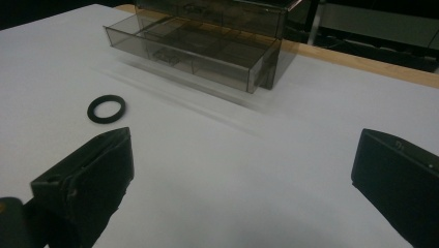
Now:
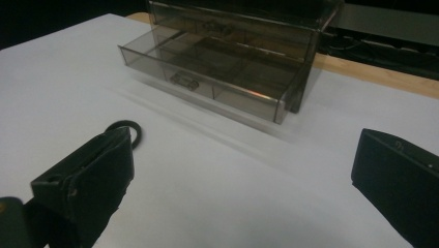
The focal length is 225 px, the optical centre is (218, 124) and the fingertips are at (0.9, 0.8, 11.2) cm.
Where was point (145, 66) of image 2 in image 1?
[129, 47]
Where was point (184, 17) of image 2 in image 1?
[167, 1]
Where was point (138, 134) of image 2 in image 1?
[122, 107]
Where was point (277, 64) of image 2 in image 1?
[251, 43]
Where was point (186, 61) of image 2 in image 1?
[169, 43]
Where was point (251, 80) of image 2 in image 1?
[227, 56]
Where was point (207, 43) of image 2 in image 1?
[189, 27]
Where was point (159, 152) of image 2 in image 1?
[142, 122]
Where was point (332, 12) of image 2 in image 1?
out of view
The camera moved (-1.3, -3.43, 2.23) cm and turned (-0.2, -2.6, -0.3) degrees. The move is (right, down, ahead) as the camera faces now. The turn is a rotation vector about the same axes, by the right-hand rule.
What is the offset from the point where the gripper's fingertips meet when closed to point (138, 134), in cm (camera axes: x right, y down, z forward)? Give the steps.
Match in image 1: (122, 107)
Lens distortion: small
Corrected for the turn = (122, 107) rotated by (0.2, 2.6, 0.3) degrees = (134, 106)
Parallax in y = 106 - 134 = -28 px
Pixels from centre = 106 - 124 = -18 px
Depth = (focal length × move down - pixels from centre × move ahead) / parallax = (225 × (-3.43) - (-18) × 2.23) / (-28) = (-771.75 - (-40.14)) / (-28) = -731.61 / (-28) = 26.1 cm
Right of the camera = (x - centre x) × depth / focal length = (138 - 218) × 26.1 / 225 = -9.3 cm
Down from the camera = (y - centre y) × depth / focal length = (134 - 124) × 26.1 / 225 = 1.2 cm
From the fingertips = (right, down, depth) - fingertips = (-9.3, 1.2, 26.1) - (0.9, 0.8, 11.2) = (-10.2, 0.4, 14.9) cm
Would closing now pinch that exact spot? no
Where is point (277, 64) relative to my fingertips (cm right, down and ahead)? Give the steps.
Match in image 1: (251, 43)
Lens distortion: small
Corrected for the turn = (251, 43) rotated by (0.2, 2.6, 0.3) degrees = (262, 42)
Parallax in y = 42 - 64 = -22 px
Pixels from centre = 42 - 124 = -82 px
Depth = (focal length × move down - pixels from centre × move ahead) / parallax = (225 × (-3.43) - (-82) × 2.23) / (-22) = (-771.75 - (-182.86)) / (-22) = -588.89 / (-22) = 26.8 cm
Right of the camera = (x - centre x) × depth / focal length = (277 - 218) × 26.8 / 225 = 7.0 cm
Down from the camera = (y - centre y) × depth / focal length = (64 - 124) × 26.8 / 225 = -7.1 cm
From the fingertips = (right, down, depth) - fingertips = (7.0, -7.1, 26.8) - (0.9, 0.8, 11.2) = (6.1, -7.9, 15.6) cm
Would closing now pinch that exact spot? no
